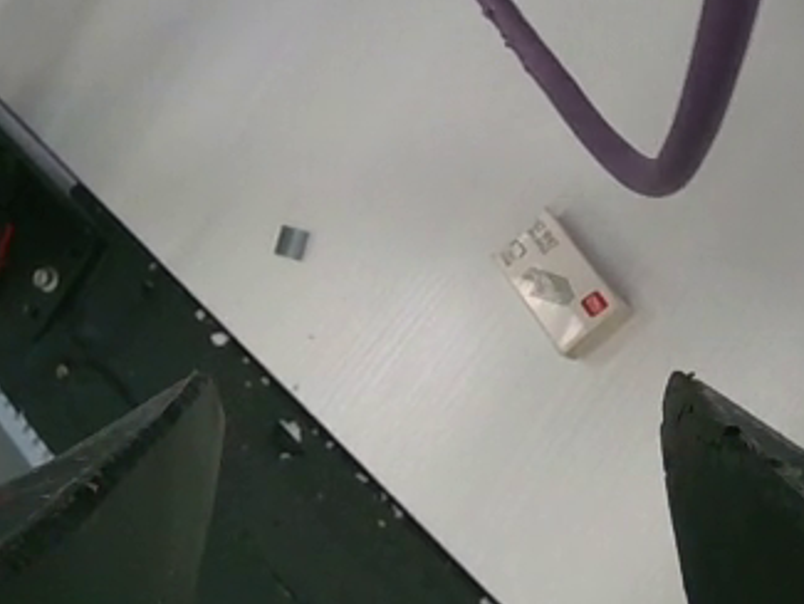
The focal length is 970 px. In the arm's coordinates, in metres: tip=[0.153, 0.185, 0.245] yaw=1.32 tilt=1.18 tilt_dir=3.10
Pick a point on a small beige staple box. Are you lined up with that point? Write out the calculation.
Small beige staple box: pixel (577, 308)
Where the gripper would land if lowered straight down: (736, 466)
Offset right in the picture: about -0.054 m
Offset up in the picture: about 0.062 m
Picture right, in the arm's axes = (cos(yaw), sin(yaw)) = (cos(1.32), sin(1.32)) = (0.248, 0.969)
Picture up, in the arm's axes = (-sin(yaw), cos(yaw)) = (-0.969, 0.248)
Move = offset right * picture right + offset up * picture up = -0.054 * (0.248, 0.969) + 0.062 * (-0.969, 0.248) = (-0.073, -0.037) m
Target = tip + move = (0.153, 0.185) + (-0.073, -0.037) = (0.080, 0.148) m
Length of the move = sqrt((-0.073)^2 + (-0.037)^2) = 0.082 m
Lined up (within 0.02 m)? 0.082 >= 0.02, so no
